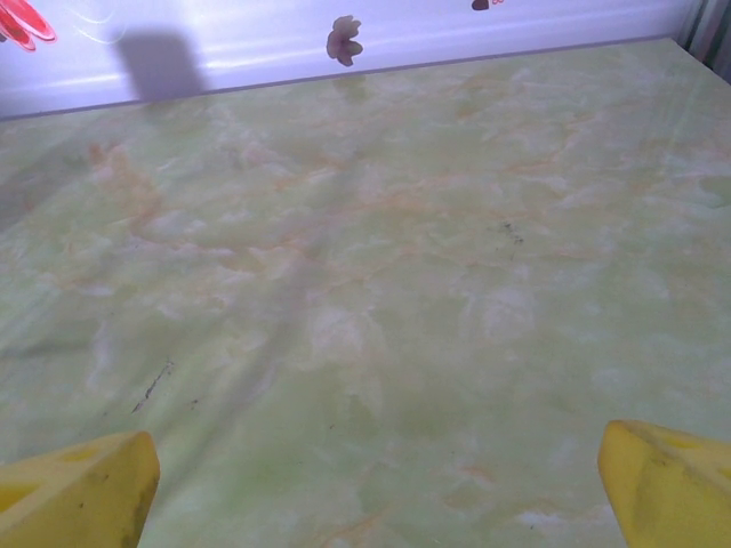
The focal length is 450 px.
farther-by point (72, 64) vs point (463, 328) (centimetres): 21
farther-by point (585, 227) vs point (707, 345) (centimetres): 5
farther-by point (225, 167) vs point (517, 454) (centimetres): 16
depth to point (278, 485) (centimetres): 16
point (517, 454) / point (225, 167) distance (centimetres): 26
